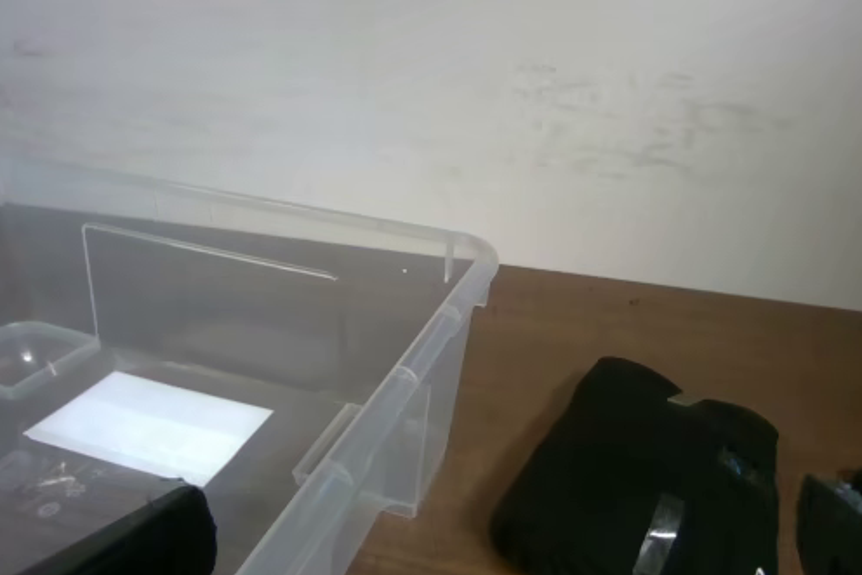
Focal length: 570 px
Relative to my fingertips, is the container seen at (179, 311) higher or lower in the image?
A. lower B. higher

B. higher

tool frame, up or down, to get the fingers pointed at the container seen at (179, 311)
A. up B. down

B. down

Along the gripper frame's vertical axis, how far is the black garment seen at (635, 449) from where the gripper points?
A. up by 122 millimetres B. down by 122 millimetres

B. down by 122 millimetres

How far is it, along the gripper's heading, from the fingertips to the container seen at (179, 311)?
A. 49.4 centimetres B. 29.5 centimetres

B. 29.5 centimetres

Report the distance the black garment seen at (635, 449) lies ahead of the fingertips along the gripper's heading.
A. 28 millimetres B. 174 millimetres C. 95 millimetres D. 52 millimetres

B. 174 millimetres

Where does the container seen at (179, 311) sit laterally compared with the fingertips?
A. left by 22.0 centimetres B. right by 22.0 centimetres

A. left by 22.0 centimetres

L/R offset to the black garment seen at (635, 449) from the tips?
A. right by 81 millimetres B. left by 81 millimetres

A. right by 81 millimetres

